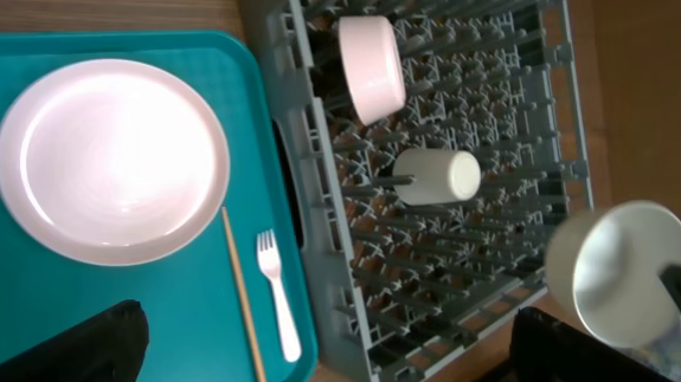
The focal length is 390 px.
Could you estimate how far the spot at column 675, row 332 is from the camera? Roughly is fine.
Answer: 34cm
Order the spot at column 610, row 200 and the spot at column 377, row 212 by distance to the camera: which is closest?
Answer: the spot at column 377, row 212
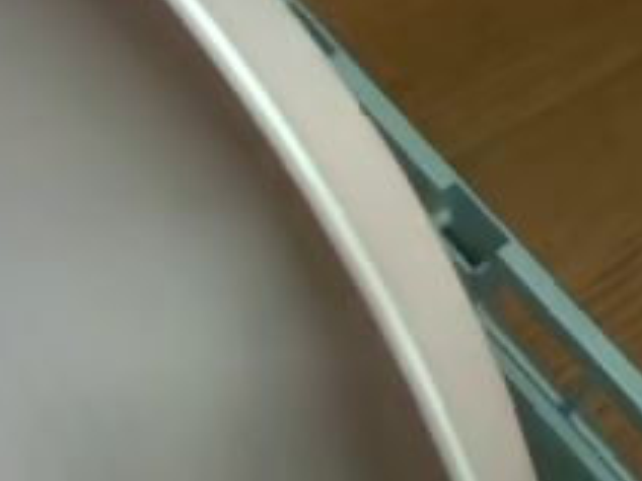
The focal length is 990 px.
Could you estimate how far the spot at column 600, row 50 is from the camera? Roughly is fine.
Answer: 52cm
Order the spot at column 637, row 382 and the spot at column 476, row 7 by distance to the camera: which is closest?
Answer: the spot at column 637, row 382
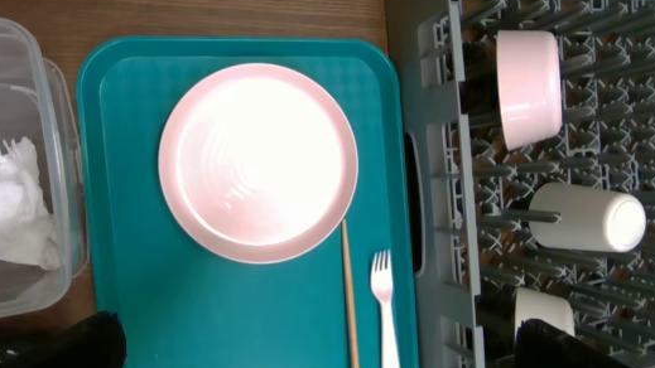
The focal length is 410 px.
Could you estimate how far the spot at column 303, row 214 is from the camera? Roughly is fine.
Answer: 41cm
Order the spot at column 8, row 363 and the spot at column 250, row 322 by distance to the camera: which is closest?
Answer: the spot at column 8, row 363
